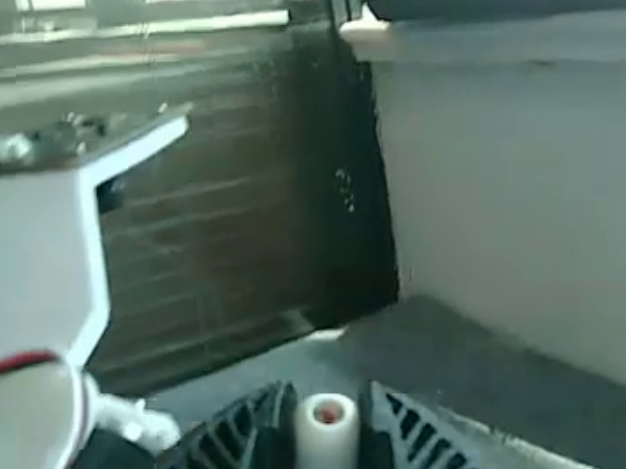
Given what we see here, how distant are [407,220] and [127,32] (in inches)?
11.40

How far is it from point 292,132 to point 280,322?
0.586ft

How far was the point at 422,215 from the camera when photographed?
0.713 meters

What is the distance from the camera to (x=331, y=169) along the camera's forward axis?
2.408 feet

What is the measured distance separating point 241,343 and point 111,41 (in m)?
0.284

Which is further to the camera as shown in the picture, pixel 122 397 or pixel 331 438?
pixel 122 397

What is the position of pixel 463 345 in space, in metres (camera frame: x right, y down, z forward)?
(0.126, 0.093, 0.657)

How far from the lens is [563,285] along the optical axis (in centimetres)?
58.8

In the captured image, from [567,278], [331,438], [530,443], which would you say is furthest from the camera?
[567,278]

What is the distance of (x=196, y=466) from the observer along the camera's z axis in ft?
0.351

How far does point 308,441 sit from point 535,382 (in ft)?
1.624

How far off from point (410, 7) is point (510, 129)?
115 mm

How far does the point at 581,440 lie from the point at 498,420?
5.9cm

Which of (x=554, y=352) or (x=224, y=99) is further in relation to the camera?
(x=224, y=99)

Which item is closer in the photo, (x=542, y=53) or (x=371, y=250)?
(x=542, y=53)

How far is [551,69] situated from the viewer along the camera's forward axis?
53.6 centimetres

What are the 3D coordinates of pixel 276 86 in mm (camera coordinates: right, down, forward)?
(-31, -131, 709)

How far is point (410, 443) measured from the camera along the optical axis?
0.113 metres

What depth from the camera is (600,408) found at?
1.749ft

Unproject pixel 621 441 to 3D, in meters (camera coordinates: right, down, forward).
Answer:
(0.198, 0.133, 0.493)

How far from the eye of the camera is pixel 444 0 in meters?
0.538

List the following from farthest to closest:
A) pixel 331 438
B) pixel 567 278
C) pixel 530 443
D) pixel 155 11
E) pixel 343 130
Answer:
pixel 343 130
pixel 155 11
pixel 567 278
pixel 530 443
pixel 331 438

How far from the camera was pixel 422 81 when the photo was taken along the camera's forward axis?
0.657m
